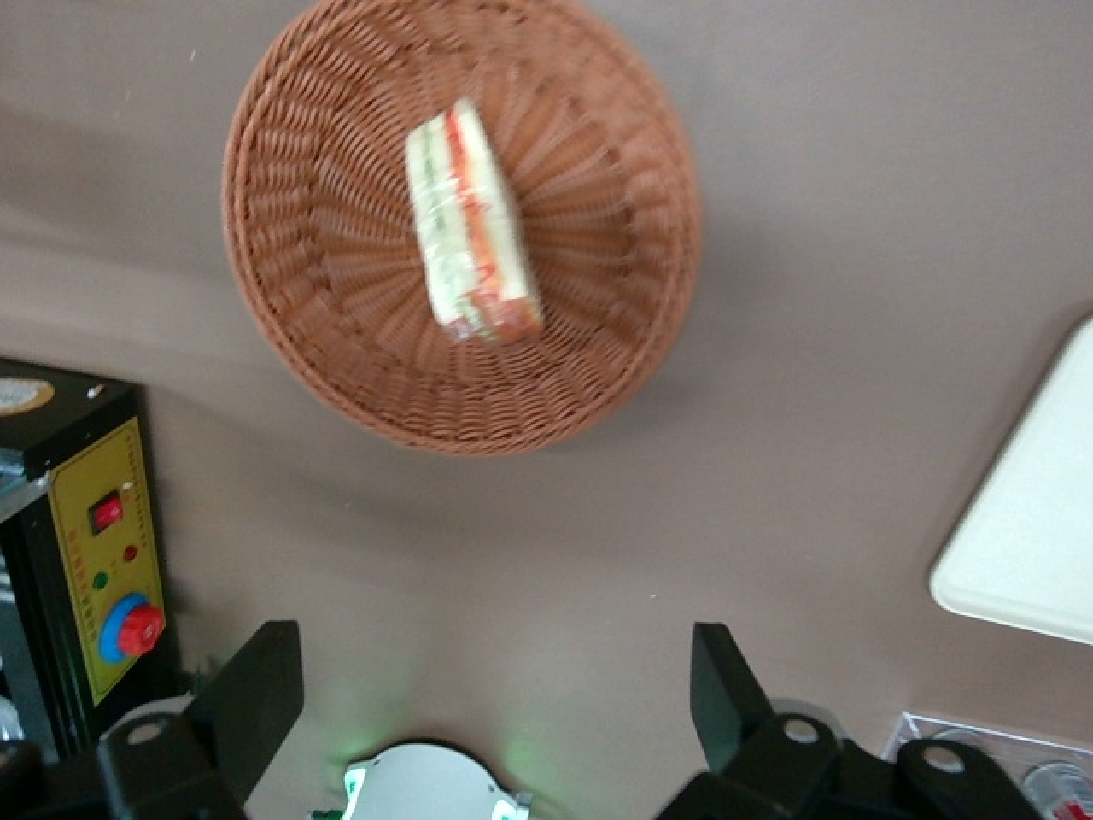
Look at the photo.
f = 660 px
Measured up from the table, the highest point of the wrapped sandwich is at 13.4 centimeters.
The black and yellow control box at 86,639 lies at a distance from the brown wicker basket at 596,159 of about 52.7 centimeters.
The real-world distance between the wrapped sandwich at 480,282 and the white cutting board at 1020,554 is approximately 47.1 centimeters.
